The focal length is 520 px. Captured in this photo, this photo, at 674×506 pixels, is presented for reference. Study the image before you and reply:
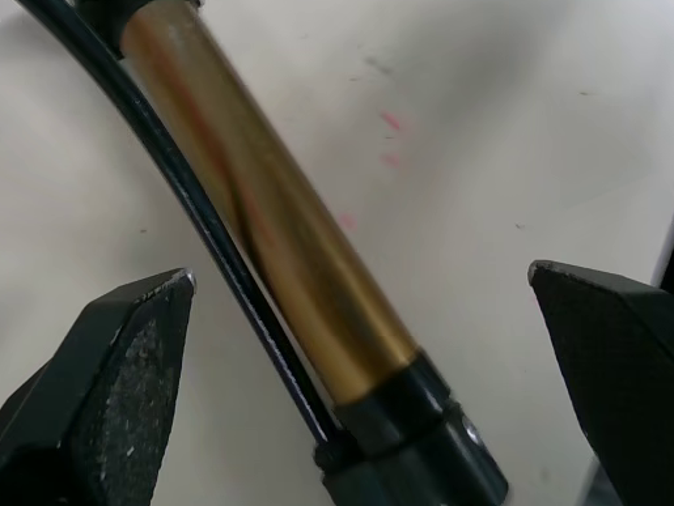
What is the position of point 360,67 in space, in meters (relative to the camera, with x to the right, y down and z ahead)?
(0.010, -0.078, 0.215)

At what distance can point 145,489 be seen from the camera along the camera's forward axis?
0.241 ft

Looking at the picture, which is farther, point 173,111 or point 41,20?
point 173,111

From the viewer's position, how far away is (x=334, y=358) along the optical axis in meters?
0.13

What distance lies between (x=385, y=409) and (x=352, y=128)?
113 mm

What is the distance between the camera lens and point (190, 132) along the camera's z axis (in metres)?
0.15

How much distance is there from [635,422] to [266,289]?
94 mm

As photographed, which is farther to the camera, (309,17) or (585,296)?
(309,17)

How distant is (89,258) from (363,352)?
0.272 ft

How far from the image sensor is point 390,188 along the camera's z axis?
194 millimetres

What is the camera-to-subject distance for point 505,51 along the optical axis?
0.25 meters

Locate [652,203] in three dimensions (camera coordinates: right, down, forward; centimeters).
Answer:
(14.9, -2.3, 24.5)

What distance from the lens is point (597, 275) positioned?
0.293 feet

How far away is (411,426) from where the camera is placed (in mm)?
128

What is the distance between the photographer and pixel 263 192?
5.71 inches

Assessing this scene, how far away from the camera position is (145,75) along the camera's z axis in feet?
0.54

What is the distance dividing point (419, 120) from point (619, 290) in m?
0.15

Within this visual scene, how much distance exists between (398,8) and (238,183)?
0.14m

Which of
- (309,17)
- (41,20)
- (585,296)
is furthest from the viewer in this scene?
(309,17)

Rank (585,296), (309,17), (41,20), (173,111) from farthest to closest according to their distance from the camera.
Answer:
(309,17) → (173,111) → (41,20) → (585,296)

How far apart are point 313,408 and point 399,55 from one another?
6.35 inches

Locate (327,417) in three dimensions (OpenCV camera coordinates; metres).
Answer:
(-0.002, 0.042, 0.133)
